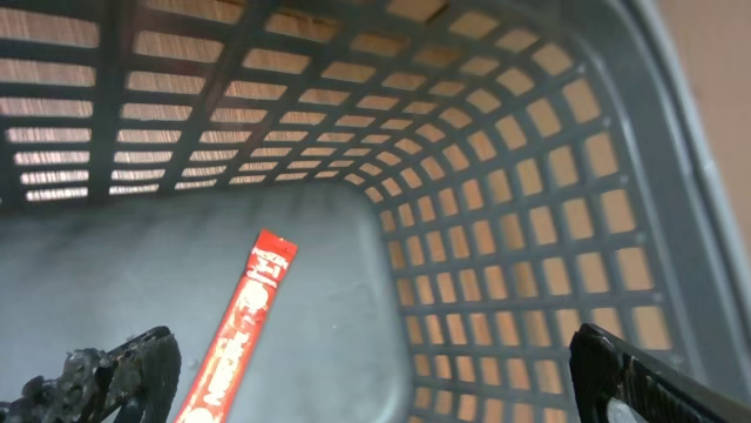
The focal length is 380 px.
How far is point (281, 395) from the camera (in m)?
0.279
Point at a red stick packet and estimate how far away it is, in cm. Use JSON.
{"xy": [272, 253], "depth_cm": 29.2}
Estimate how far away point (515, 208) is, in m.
0.265
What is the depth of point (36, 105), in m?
0.137
